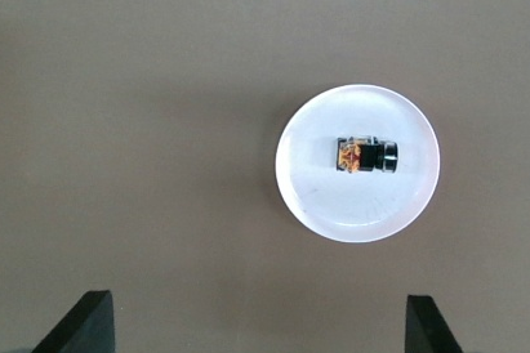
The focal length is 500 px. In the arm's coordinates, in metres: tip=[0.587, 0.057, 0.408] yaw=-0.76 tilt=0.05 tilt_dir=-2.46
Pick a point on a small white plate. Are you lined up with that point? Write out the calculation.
Small white plate: at (343, 206)
Spot straight below the gripper: (286, 118)
Gap right in the picture ≈ 0.066 m
Gap up in the picture ≈ -0.107 m
Picture right, in the arm's axes = (cos(yaw), sin(yaw)) = (cos(-0.76), sin(-0.76)) = (0.725, -0.689)
Picture up, in the arm's axes = (-sin(yaw), cos(yaw)) = (0.689, 0.725)
Move = gap right · picture right + gap up · picture up = 0.066 · (0.725, -0.689) + (-0.107) · (0.689, 0.725) = (-0.026, -0.123) m
New position = tip + move = (0.587, 0.057) + (-0.026, -0.123) = (0.561, -0.066) m
Distance to move = √((-0.026)² + (-0.123)²) = 0.126 m
Lined up (within 0.02 m)? 0.126 ≥ 0.02, so no
